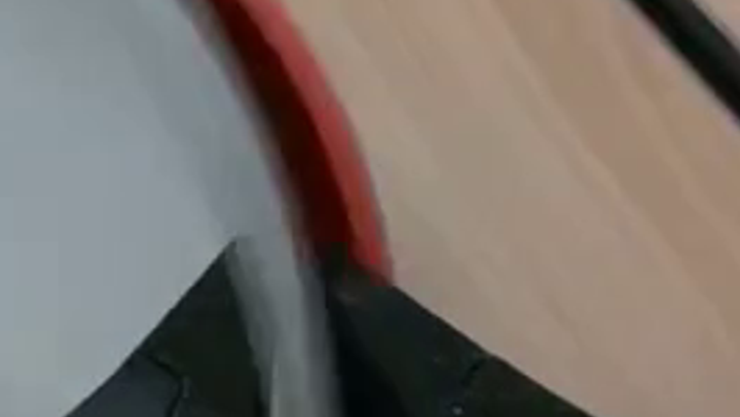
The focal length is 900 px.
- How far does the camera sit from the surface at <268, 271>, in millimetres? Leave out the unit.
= 95
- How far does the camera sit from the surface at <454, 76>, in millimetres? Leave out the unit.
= 227
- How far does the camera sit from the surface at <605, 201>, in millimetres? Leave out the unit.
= 223
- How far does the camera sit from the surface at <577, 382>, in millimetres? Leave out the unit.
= 219
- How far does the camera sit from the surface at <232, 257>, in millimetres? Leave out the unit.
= 98
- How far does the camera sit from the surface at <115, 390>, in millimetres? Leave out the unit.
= 68
